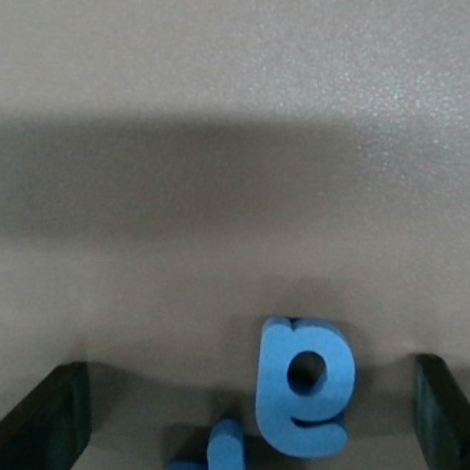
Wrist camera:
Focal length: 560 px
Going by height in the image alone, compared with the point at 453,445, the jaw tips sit higher.
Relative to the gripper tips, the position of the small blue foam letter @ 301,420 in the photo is lower.
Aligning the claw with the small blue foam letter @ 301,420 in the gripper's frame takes 0.014 m right and 0.001 m down.
